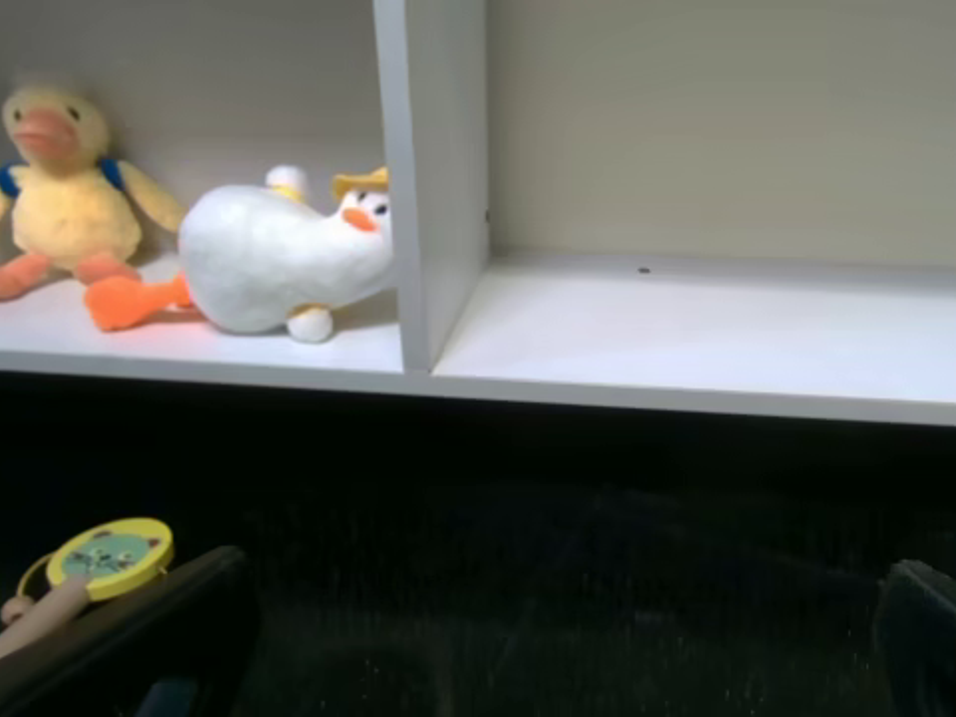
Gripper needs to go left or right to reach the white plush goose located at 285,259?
Left, I think.
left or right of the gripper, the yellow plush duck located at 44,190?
left
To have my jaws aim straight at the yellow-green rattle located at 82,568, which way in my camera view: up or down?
Down, toward the yellow-green rattle located at 82,568.
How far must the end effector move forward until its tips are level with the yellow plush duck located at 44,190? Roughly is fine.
0.30 m more.
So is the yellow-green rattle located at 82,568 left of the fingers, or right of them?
For the yellow-green rattle located at 82,568, it's left.
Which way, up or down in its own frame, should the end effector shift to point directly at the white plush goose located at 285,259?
Shift down.
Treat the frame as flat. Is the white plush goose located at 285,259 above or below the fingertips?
In the frame, the white plush goose located at 285,259 is above the fingertips.
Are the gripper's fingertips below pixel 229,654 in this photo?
No.
